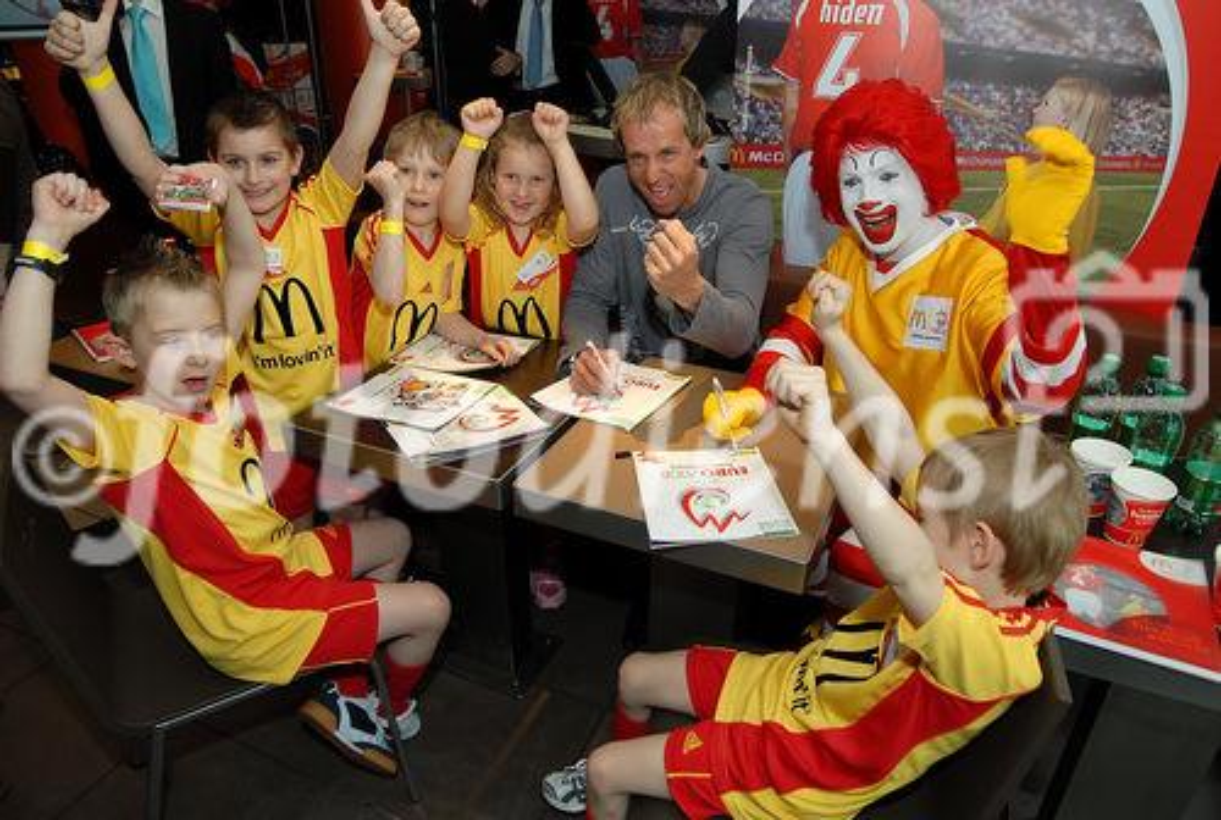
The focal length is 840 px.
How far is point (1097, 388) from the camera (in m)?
1.90
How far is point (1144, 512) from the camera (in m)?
1.52
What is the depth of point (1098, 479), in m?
1.61
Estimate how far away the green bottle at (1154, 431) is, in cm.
184.5
